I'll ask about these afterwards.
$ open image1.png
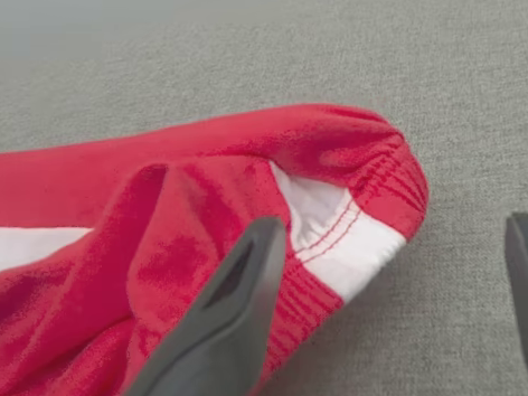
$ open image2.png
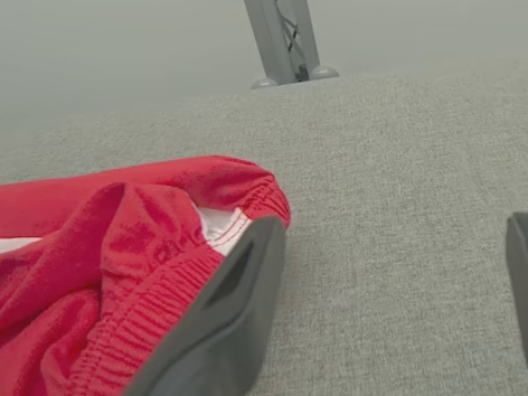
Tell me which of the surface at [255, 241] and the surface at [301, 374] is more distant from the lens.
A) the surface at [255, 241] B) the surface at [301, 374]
B
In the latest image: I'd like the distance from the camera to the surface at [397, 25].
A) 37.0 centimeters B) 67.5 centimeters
B
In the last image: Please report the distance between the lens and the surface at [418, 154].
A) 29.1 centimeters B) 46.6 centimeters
A
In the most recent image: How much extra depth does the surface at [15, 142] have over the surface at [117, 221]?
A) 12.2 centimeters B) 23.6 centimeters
B
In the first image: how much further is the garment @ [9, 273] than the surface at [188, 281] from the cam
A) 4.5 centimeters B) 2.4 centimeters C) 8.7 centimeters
B
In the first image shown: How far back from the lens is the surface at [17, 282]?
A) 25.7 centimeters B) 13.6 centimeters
B
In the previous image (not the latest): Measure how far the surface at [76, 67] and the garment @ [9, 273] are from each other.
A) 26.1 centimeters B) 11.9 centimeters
A
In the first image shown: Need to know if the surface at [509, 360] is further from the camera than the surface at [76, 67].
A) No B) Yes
A
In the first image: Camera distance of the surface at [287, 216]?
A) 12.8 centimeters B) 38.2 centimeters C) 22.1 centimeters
A
